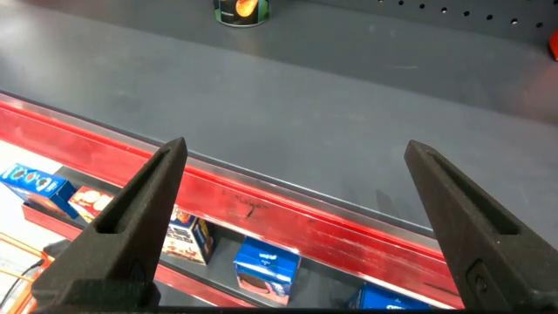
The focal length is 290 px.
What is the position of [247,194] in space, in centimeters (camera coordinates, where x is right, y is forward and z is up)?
(-2.0, 19.6, -2.6)

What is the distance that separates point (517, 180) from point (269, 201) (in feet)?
0.553

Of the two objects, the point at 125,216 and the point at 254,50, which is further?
the point at 254,50

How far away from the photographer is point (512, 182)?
0.629 feet

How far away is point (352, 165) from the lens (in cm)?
20.3

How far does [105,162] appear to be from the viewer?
23.7 centimetres

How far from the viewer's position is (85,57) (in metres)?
0.288

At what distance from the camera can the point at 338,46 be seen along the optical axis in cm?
29.7

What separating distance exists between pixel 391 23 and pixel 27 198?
2.460 ft

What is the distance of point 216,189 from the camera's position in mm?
203

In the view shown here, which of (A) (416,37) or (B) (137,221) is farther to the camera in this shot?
(A) (416,37)

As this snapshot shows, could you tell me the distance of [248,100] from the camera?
0.809ft

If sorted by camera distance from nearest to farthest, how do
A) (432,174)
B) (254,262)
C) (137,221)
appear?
(137,221) → (432,174) → (254,262)

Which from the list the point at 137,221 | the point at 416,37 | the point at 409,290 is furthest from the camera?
the point at 416,37

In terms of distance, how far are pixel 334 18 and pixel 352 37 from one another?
1.74 inches

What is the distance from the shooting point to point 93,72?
0.895 ft

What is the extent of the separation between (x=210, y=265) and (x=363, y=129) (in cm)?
42.7

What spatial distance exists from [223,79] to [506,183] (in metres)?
0.235

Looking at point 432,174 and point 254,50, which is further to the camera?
point 254,50

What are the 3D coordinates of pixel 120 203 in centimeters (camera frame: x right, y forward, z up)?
(-4.6, 8.4, -1.4)

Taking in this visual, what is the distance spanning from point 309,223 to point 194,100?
14.4cm

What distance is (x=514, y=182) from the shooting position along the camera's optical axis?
0.192 meters

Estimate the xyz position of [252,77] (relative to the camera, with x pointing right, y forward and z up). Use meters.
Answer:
(-0.023, 0.268, 0.075)
